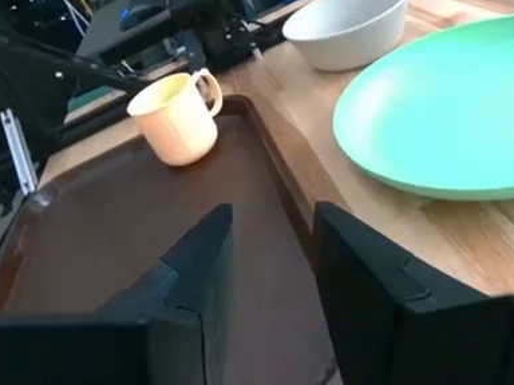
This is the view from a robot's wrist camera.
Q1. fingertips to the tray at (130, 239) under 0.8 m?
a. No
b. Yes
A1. b

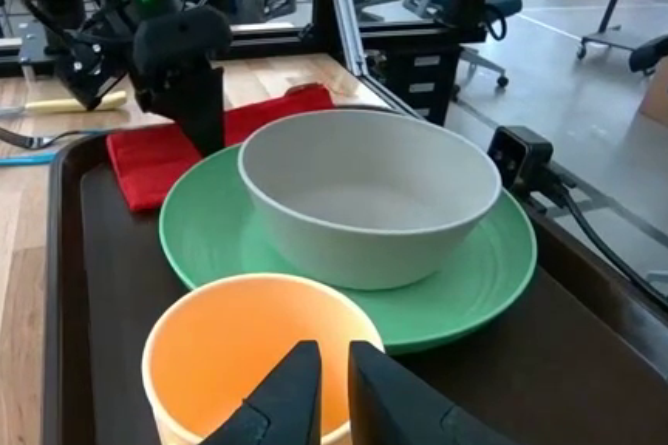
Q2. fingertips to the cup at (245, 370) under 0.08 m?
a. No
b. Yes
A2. a

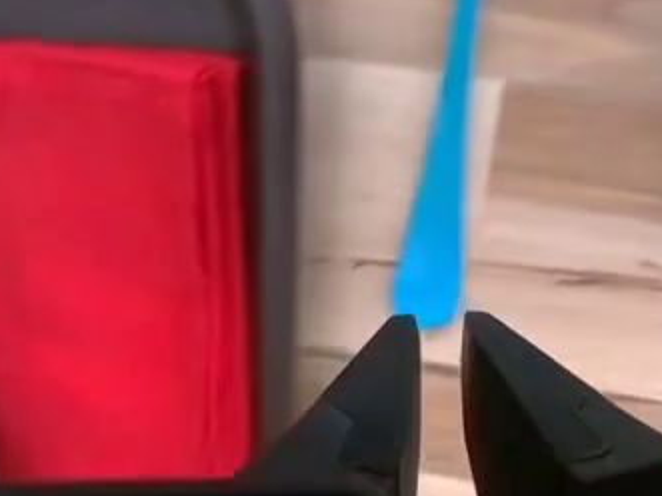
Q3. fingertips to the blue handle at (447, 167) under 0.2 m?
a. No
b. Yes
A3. b

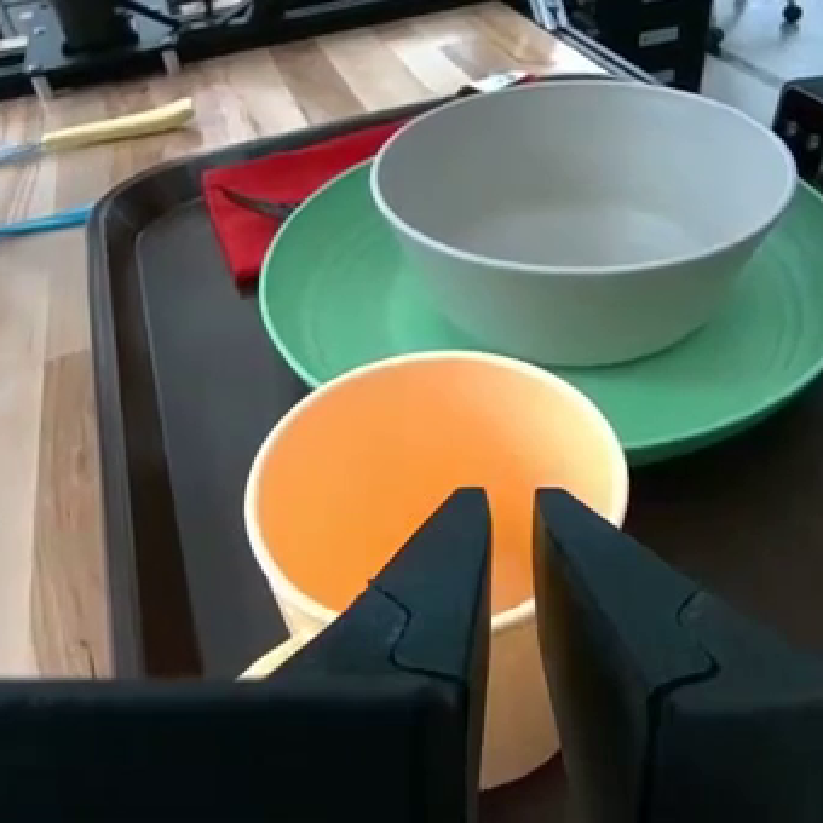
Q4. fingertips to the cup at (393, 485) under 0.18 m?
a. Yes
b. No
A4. a

